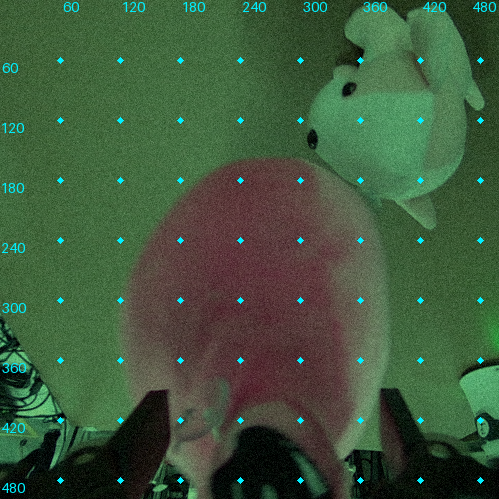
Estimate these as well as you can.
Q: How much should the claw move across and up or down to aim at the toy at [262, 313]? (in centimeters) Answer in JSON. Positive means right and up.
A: {"right_cm": -0.6, "up_cm": 3.1}
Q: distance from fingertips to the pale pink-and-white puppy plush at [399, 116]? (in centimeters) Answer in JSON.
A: {"estimate_cm": 17.8}
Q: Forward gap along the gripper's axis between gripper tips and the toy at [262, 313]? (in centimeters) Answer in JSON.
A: {"estimate_cm": 1.9}
